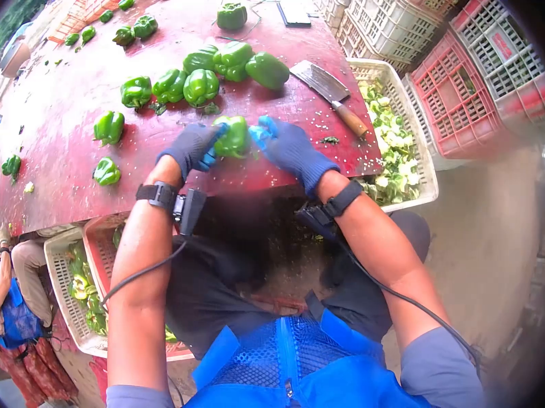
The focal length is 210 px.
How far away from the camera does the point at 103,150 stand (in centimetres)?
42.4

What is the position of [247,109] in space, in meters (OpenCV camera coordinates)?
(-0.054, -0.216, 0.443)

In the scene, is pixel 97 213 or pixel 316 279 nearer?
pixel 97 213

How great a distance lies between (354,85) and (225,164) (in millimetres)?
389

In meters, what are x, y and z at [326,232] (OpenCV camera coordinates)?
(0.086, 0.044, 0.327)

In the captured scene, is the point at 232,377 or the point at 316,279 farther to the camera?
the point at 316,279

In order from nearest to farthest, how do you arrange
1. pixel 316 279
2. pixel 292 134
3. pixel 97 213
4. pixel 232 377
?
pixel 232 377
pixel 292 134
pixel 97 213
pixel 316 279

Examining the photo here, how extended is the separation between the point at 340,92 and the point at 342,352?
1.755 ft

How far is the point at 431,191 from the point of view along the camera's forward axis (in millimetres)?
507

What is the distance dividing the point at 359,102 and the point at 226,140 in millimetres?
344

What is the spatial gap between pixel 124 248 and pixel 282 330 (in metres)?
0.263

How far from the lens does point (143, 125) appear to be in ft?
1.433

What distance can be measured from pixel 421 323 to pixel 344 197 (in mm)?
207

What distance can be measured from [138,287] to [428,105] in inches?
34.21

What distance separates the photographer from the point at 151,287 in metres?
0.211

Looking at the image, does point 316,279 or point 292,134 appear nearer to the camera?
point 292,134

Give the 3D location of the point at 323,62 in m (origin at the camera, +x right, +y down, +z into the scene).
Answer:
(0.145, -0.381, 0.459)

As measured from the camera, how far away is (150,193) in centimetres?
24.3

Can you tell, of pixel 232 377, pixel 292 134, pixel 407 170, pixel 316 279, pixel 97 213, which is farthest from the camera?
pixel 316 279

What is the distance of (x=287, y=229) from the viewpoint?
0.773 meters

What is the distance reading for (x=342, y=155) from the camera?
0.437m

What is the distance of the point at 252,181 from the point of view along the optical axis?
42.8 centimetres

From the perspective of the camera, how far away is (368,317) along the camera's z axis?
32.7 centimetres
